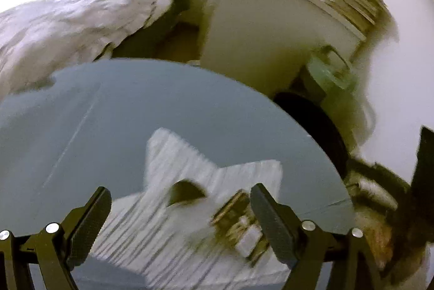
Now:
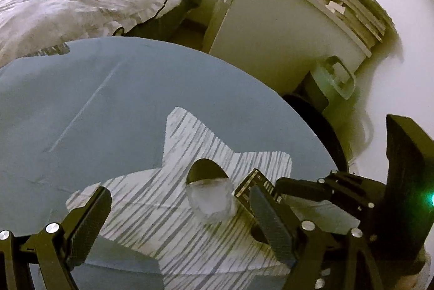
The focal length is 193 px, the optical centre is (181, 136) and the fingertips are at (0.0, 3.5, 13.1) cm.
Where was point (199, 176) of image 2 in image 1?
[181, 197]
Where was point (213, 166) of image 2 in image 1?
[194, 186]
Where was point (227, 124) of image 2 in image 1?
[212, 138]
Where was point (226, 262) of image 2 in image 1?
[210, 275]
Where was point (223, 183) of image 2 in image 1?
[203, 202]
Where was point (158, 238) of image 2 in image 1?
[143, 256]
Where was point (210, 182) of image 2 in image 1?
[192, 202]
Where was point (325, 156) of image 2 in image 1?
[322, 158]
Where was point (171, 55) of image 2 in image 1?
[152, 74]
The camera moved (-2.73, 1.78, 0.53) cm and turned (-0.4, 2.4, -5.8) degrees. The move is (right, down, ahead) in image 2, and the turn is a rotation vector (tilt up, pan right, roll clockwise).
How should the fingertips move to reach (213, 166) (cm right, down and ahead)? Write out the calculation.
In image 1: (194, 186)
Lens distortion: small
Corrected for the turn = (194, 186) rotated by (0.4, -2.4, 5.8) degrees = (181, 185)
Shift in x = 181 - 213 = -32 px
Pixels from centre = 181 - 181 = 0 px
Depth = (focal length * move right - pixels from centre * move ahead) / shift = (193 * (-2.73) - 0 * 0.53) / (-32) = (-526.89 - 0) / (-32) = -526.89 / (-32) = 16.5 cm
Right of the camera = (x - centre x) * depth / focal length = (213 - 181) * 16.5 / 193 = 2.7 cm
Down from the camera = (y - centre y) * depth / focal length = (166 - 136) * 16.5 / 193 = 2.6 cm
Offset = (right, down, depth) - fingertips = (2.7, 2.6, 16.5) - (0.0, 3.5, 13.1) = (2.7, -0.9, 3.4) cm
Is that point where the fingertips would close? no
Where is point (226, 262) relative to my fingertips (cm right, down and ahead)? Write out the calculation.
In image 1: (210, 275)
Lens distortion: too large to triangulate
Depth by eye: about 12.2 cm
Right of the camera: about 3.4 cm
Down from the camera: about 9.7 cm
Offset = (right, down, depth) - fingertips = (3.4, 9.7, 12.2) - (0.0, 3.5, 13.1) = (3.4, 6.2, -0.9) cm
Is that point where the fingertips would close? no
